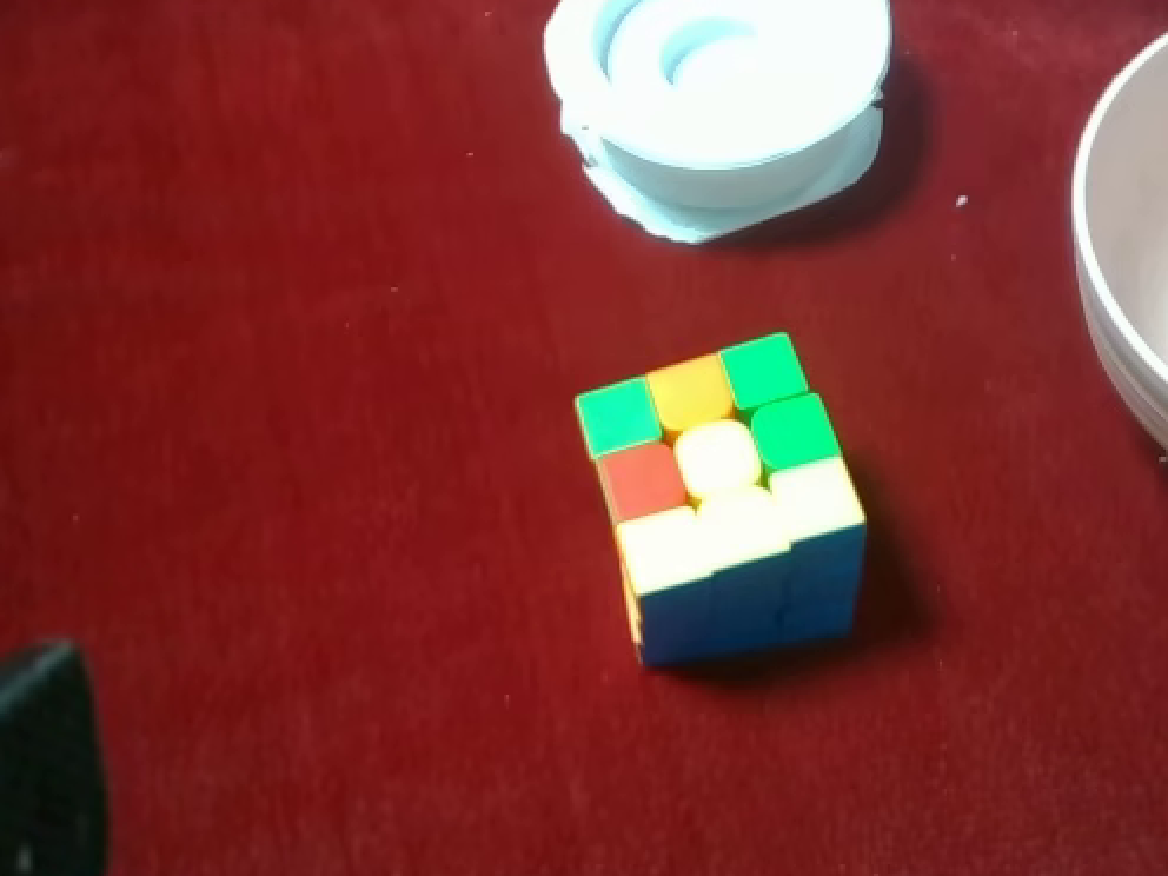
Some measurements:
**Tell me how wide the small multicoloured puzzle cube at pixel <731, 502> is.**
I'd estimate 5.4 cm.

